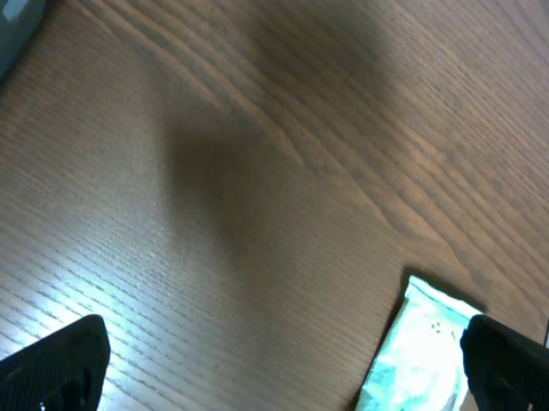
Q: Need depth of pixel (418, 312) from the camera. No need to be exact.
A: approx. 10 inches
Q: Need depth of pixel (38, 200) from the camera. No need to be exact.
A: approx. 8 inches
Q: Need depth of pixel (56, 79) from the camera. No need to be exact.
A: approx. 8 inches
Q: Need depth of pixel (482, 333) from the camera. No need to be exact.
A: approx. 3 inches
